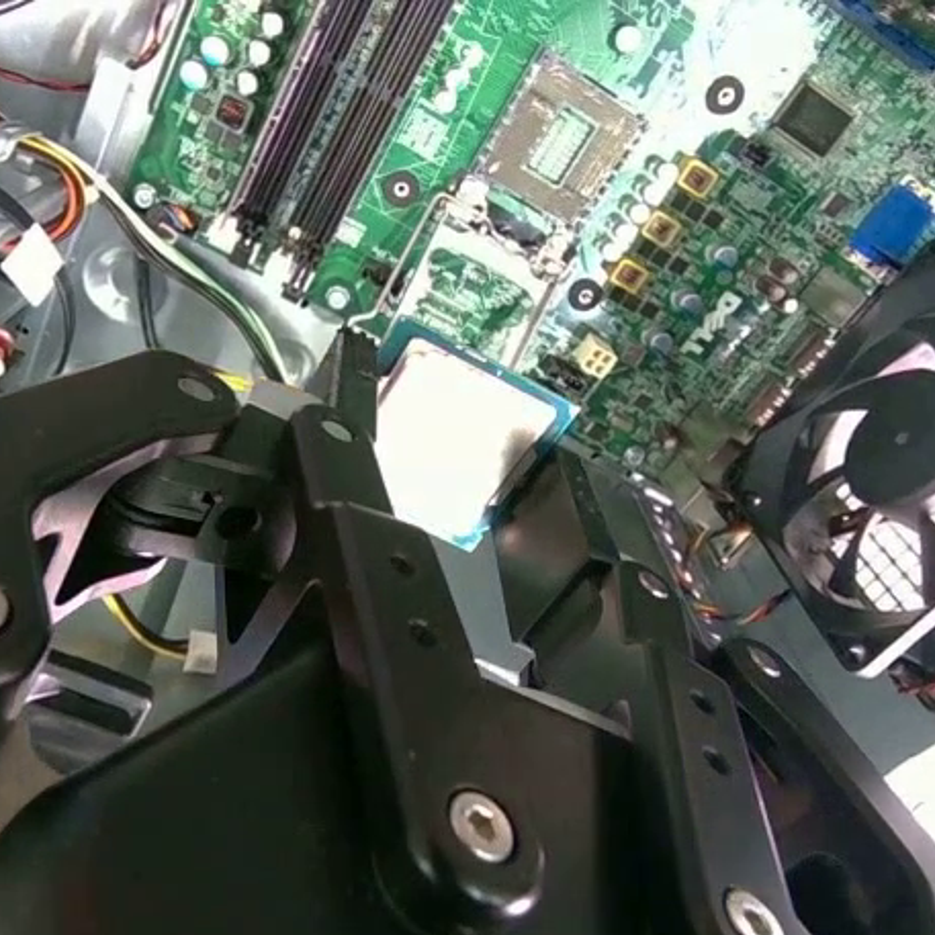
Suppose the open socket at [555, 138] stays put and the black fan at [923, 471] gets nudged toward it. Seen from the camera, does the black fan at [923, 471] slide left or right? Left
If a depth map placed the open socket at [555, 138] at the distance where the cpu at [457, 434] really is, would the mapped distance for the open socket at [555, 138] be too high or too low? Too low
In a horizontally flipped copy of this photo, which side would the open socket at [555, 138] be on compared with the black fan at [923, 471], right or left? Right
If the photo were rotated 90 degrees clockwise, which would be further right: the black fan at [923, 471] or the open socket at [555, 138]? The open socket
